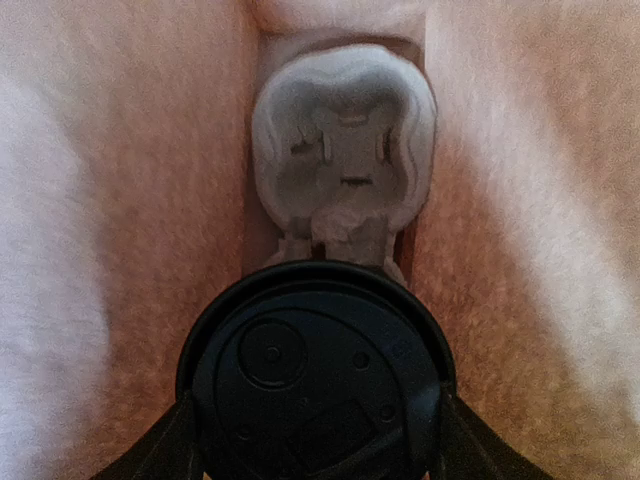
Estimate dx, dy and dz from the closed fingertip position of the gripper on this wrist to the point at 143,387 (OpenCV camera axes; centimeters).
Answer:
(-5.5, -0.4, 0.1)

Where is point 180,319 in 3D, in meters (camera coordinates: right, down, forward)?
(-0.050, 0.031, 0.122)

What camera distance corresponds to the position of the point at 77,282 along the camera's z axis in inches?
2.62

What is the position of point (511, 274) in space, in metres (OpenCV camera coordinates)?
(0.069, 0.013, 0.105)

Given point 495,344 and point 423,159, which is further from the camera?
point 423,159

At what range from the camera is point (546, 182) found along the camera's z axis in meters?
0.086

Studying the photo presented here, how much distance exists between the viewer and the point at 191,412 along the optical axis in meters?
0.078

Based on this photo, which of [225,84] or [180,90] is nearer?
[180,90]

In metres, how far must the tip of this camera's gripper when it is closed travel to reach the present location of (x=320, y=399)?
0.016

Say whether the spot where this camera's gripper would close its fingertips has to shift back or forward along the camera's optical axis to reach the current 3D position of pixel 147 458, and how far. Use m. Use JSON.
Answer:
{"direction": "back", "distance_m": 0.038}

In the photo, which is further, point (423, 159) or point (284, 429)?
point (423, 159)

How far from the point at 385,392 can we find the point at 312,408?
1.9cm

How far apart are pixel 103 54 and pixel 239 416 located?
0.097m

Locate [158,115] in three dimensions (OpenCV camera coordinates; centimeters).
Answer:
(-4.7, -3.8, 9.5)

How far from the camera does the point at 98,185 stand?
72 mm

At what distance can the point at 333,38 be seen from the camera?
0.661ft

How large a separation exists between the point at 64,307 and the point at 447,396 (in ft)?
0.311

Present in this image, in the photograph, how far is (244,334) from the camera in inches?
3.36

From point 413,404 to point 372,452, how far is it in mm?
17

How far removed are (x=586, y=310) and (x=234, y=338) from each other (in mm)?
93

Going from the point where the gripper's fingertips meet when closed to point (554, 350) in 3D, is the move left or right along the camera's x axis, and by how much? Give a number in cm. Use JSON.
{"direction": "right", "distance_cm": 6.9}

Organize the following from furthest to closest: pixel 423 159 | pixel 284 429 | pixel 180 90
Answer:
1. pixel 423 159
2. pixel 180 90
3. pixel 284 429

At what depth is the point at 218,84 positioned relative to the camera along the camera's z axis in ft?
0.462

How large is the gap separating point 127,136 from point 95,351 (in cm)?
5.7

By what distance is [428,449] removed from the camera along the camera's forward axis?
0.074 meters

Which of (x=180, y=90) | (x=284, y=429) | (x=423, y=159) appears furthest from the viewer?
(x=423, y=159)

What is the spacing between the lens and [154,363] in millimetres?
102
